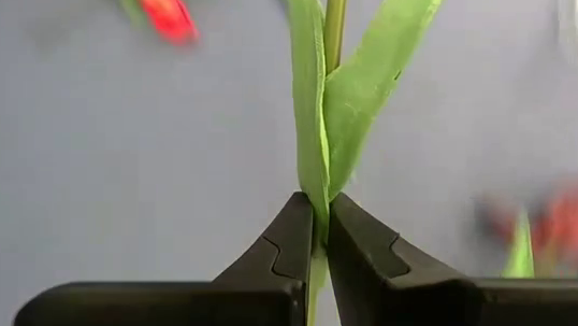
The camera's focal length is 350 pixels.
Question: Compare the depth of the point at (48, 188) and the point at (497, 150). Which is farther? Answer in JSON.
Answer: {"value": "point at (48, 188)"}

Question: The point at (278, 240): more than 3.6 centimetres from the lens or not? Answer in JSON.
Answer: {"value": true}

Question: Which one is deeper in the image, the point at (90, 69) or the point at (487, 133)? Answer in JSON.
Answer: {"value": "point at (90, 69)"}

